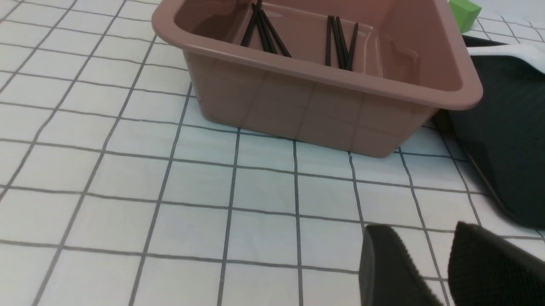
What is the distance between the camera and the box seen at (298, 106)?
roughly 0.271 meters

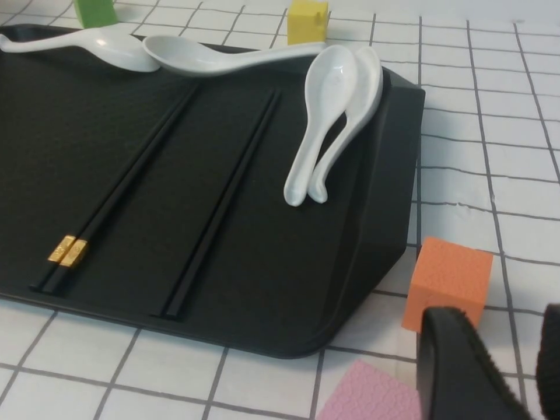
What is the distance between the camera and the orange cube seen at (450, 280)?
roughly 0.226 meters

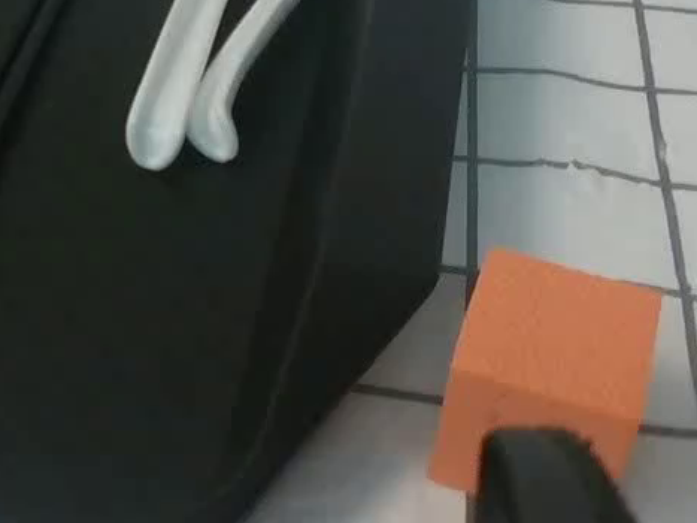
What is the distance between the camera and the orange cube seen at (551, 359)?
roughly 0.235 meters

